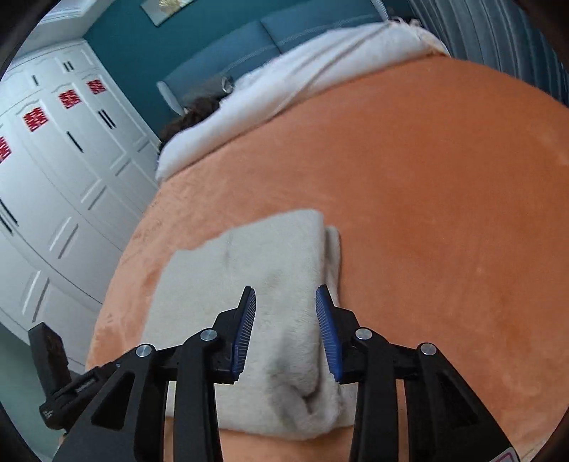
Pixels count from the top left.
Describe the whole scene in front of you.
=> A light grey cloth lies folded on a large orange covering, just ahead of your black gripper fingers. A rumpled white cloth lies along the far edge, in front of blue-grey upholstery and a teal wall. Tall white panelled cabinets with dark handles and small red patterned patches stand on the left.
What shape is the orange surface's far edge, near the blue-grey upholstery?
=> It is curved, bending round in a broad arc.
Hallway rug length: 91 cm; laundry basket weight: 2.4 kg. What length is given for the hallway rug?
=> 91 cm
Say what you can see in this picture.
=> Two black gripper fingers reach towards a pale grey folded cloth on a wide orange surface, with white cabinets and a teal wall behind.
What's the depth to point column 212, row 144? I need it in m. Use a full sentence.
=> The z-distance from the camera to point column 212, row 144 is 0.869 m.
